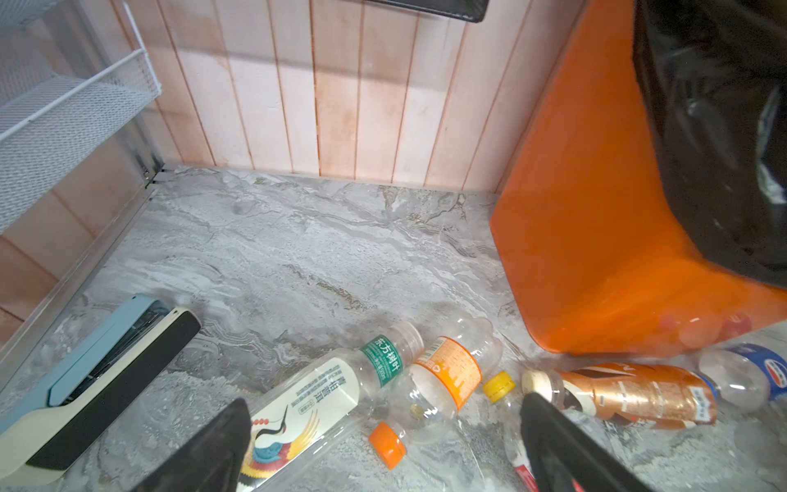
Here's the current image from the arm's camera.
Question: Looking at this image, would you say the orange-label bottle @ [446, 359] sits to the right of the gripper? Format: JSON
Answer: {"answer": true}

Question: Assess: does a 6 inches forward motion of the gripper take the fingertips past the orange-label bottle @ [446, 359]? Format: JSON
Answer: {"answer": true}

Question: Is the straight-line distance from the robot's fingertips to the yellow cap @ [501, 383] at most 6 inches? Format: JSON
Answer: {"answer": false}

